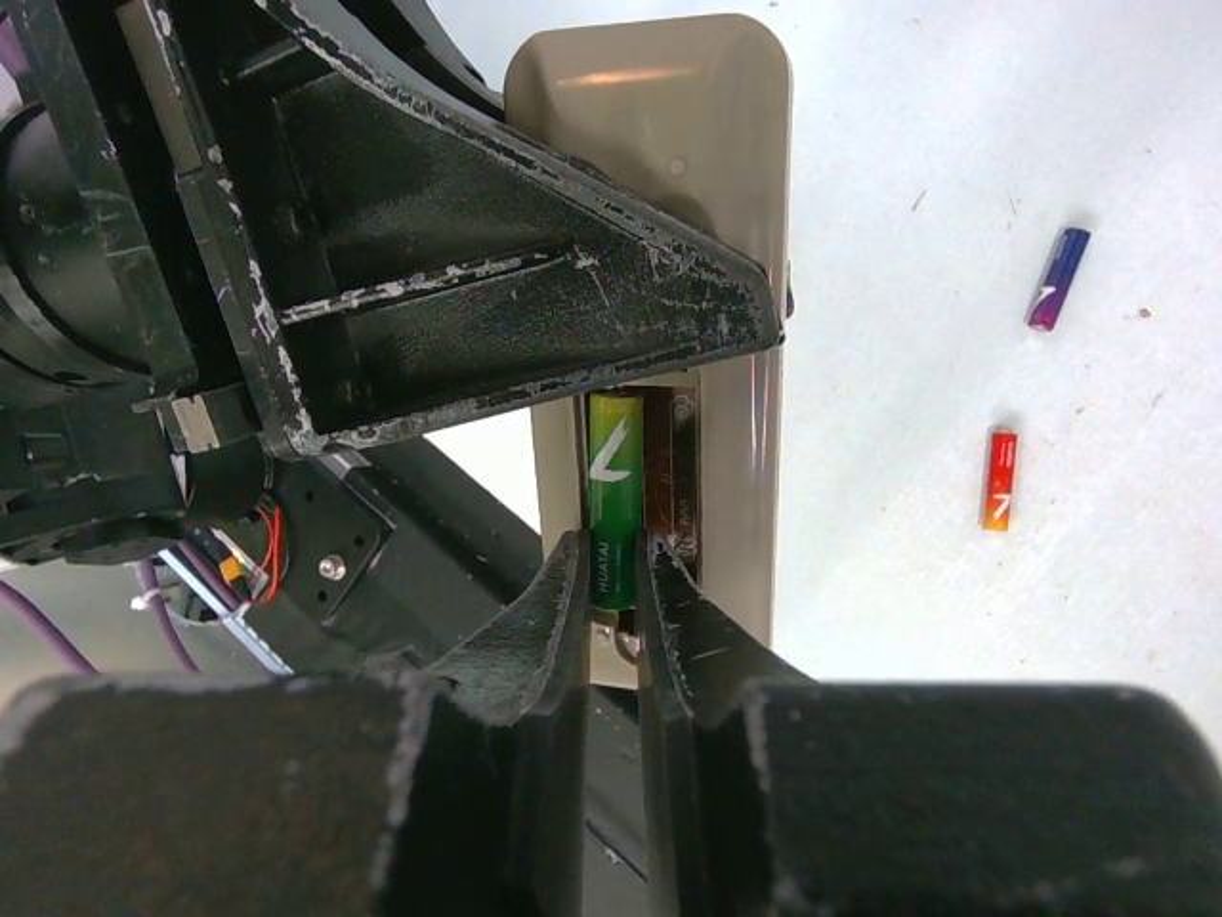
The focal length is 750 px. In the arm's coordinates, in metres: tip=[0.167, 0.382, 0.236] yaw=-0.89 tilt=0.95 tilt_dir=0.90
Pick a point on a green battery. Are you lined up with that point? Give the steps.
Green battery: pixel (617, 411)
Spot straight below the gripper: (613, 547)
Error right in the picture ≈ 0.005 m
Error up in the picture ≈ 0.027 m
Picture right, in the arm's axes = (cos(yaw), sin(yaw)) = (cos(-0.89), sin(-0.89)) = (0.629, -0.777)
Picture up, in the arm's axes = (-sin(yaw), cos(yaw)) = (0.777, 0.629)
Move = error right × picture right + error up × picture up = 0.005 × (0.629, -0.777) + 0.027 × (0.777, 0.629) = (0.024, 0.013) m
Goal = tip + move = (0.167, 0.382) + (0.024, 0.013) = (0.191, 0.395) m
Length of the move = √(0.024² + 0.013²) = 0.027 m
Lined up (within 0.02 m)? 0.027 ≥ 0.02, so no
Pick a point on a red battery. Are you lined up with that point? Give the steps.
Red battery: pixel (1003, 444)
Spot straight below the gripper: (613, 547)
Error right in the picture ≈ 0.107 m
Error up in the picture ≈ 0.029 m
Picture right, in the arm's axes = (cos(yaw), sin(yaw)) = (cos(-0.89), sin(-0.89)) = (0.629, -0.777)
Picture up, in the arm's axes = (-sin(yaw), cos(yaw)) = (0.777, 0.629)
Move = error right × picture right + error up × picture up = 0.107 × (0.629, -0.777) + 0.029 × (0.777, 0.629) = (0.090, -0.065) m
Goal = tip + move = (0.167, 0.382) + (0.090, -0.065) = (0.257, 0.317) m
Length of the move = √(0.090² + (-0.065)²) = 0.111 m
Lined up (within 0.02 m)? 0.111 ≥ 0.02, so no
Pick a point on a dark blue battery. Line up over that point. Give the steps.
Dark blue battery: pixel (1072, 247)
Spot straight below the gripper: (613, 547)
Error right in the picture ≈ 0.135 m
Error up in the picture ≈ 0.112 m
Picture right, in the arm's axes = (cos(yaw), sin(yaw)) = (cos(-0.89), sin(-0.89)) = (0.629, -0.777)
Picture up, in the arm's axes = (-sin(yaw), cos(yaw)) = (0.777, 0.629)
Move = error right × picture right + error up × picture up = 0.135 × (0.629, -0.777) + 0.112 × (0.777, 0.629) = (0.172, -0.034) m
Goal = tip + move = (0.167, 0.382) + (0.172, -0.034) = (0.339, 0.348) m
Length of the move = √(0.172² + (-0.034)²) = 0.175 m
Already lined up (within 0.02 m)? 0.175 ≥ 0.02, so no
